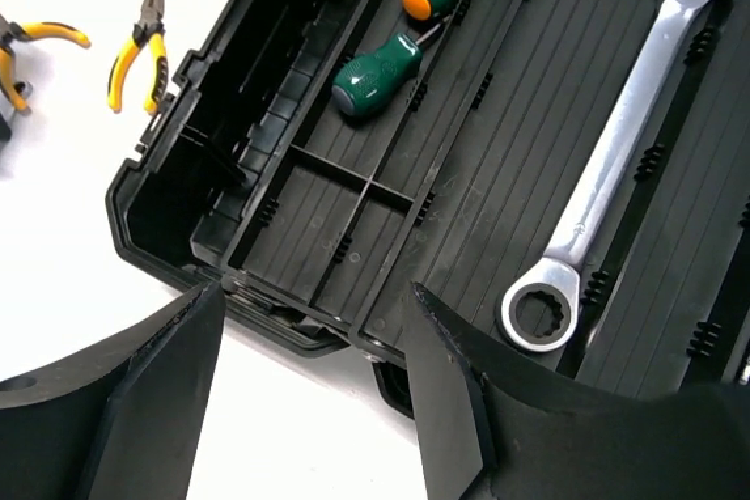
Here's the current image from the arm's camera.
(1) Were the small silver wrench @ [553, 278] exchanged with an item placed at the very middle of the picture, in which direction, right or left, would the small silver wrench @ [553, 278] be carried?
Solution: Left.
(2) Taking leftward in the camera view as positive, is the sideways position of the small silver wrench @ [553, 278] minus that of the gripper negative or positive?
Solution: Negative.
